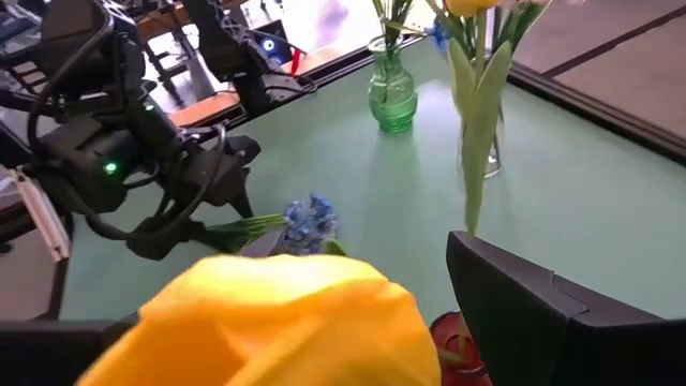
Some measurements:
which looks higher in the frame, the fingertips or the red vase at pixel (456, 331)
the fingertips
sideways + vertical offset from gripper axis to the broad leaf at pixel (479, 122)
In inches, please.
2.4 in right, 1.0 in up
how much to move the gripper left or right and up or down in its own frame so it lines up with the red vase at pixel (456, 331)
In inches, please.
2.6 in right, 4.5 in down
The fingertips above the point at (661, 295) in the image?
yes
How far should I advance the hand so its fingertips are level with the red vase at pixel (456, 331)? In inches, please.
~3.5 in
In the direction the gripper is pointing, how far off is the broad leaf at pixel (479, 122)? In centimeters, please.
~9.0 cm
